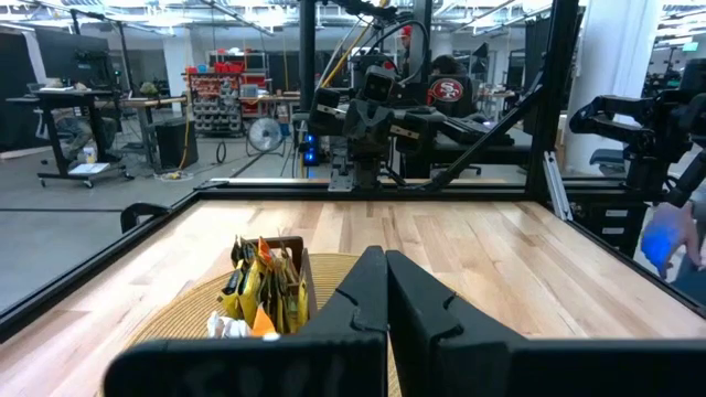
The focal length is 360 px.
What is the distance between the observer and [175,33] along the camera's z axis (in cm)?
366.5

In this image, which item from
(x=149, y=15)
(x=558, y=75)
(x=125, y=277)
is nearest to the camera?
(x=125, y=277)

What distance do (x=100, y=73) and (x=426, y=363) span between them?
422.2 cm

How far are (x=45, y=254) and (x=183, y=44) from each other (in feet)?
8.66

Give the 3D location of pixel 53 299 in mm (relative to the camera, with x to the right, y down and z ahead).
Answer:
(-304, 98, 355)

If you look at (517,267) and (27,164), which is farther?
(27,164)

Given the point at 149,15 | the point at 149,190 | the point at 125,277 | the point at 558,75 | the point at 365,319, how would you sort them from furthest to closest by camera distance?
the point at 149,15 > the point at 149,190 > the point at 558,75 > the point at 125,277 > the point at 365,319

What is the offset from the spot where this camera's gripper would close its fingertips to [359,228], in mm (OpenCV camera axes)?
(-6, 17, 369)

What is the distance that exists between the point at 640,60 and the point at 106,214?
3.57 meters

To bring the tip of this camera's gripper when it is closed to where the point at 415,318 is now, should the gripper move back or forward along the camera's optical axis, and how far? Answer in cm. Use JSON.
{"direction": "back", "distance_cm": 4.0}

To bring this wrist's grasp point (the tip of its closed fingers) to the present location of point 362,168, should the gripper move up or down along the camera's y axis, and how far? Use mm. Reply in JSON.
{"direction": "up", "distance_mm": 77}

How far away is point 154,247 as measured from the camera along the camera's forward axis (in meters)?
0.44

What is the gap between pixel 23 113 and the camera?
3287mm

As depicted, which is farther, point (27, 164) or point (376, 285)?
point (27, 164)

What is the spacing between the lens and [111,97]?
10.987ft

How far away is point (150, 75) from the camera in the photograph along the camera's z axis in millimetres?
3792

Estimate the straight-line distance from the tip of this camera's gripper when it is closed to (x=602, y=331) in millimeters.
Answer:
310

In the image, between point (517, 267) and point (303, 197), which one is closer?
point (517, 267)

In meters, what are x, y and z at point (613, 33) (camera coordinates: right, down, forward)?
(1.682, -1.098, 2.305)

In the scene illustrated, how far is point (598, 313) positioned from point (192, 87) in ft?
12.91

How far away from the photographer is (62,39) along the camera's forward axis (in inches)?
119.78

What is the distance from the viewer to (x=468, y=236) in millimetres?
465

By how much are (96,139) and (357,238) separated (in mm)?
3769

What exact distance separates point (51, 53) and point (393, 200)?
12.309 feet

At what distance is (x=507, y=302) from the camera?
13.74 inches

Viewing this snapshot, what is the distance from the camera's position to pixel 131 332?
12.36 inches

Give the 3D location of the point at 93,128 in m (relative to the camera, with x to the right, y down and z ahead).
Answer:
(-2.419, -0.675, 3.253)
